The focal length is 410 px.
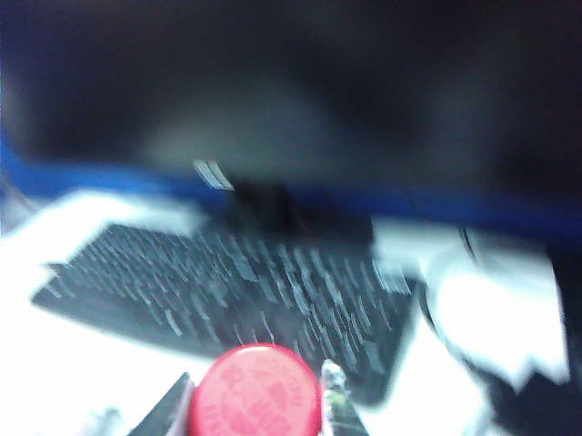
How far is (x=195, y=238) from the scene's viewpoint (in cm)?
49.8

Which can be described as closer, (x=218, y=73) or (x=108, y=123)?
(x=218, y=73)

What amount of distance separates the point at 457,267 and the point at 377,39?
0.27 m

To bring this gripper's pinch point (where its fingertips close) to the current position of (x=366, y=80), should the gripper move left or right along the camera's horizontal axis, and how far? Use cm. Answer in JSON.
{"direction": "right", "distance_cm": 5.8}

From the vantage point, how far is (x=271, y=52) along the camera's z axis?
304mm

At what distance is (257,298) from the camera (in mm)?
409

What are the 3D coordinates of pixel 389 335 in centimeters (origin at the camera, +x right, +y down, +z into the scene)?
(7.9, 10.1, 35.0)

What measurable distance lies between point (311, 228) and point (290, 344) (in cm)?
18.4

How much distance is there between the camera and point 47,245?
0.61 meters

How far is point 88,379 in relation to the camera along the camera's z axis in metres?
0.40

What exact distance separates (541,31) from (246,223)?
0.34m

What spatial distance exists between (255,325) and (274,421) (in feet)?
1.02

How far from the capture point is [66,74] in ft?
1.31

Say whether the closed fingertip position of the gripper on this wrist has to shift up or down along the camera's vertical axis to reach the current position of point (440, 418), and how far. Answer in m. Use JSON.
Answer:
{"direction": "down", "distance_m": 0.114}

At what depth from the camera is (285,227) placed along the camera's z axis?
49.1 cm

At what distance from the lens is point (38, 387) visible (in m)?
0.40

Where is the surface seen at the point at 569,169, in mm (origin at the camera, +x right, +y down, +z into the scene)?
(179, -31, 272)

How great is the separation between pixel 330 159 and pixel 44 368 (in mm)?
353

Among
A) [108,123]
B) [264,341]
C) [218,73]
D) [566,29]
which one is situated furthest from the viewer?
[108,123]

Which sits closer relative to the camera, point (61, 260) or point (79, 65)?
point (79, 65)

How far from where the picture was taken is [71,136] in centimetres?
46.0

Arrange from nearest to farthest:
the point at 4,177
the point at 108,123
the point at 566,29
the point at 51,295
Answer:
1. the point at 566,29
2. the point at 108,123
3. the point at 51,295
4. the point at 4,177

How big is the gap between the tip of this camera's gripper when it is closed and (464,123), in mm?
243

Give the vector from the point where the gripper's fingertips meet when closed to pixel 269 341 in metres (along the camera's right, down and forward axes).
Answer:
(-0.015, 0.075, 0.273)

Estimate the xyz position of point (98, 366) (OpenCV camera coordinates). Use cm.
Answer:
(-19.4, 14.7, 40.7)

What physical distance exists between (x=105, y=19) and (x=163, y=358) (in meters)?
0.31

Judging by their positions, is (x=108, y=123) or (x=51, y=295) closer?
(x=108, y=123)
